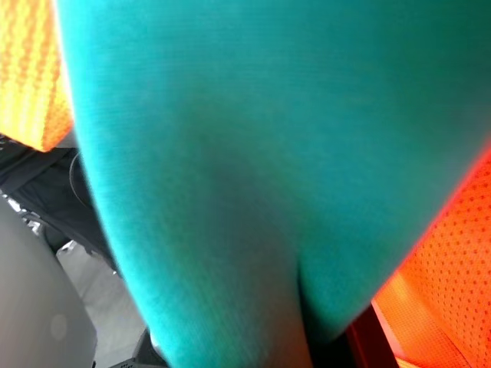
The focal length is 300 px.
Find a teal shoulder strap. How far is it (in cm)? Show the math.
Position in the image: (253, 176)
Endpoints: (88, 184), (456, 184)
Span in the image = 456 − 88 = 368 px
Physical span ≈ 6.8 cm
Distance from the camera = focal length × physical span / span in the image = 300 × 6.8 / 368 = 5.5 cm
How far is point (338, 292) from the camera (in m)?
0.06
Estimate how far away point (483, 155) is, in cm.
5.7
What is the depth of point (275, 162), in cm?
5.4
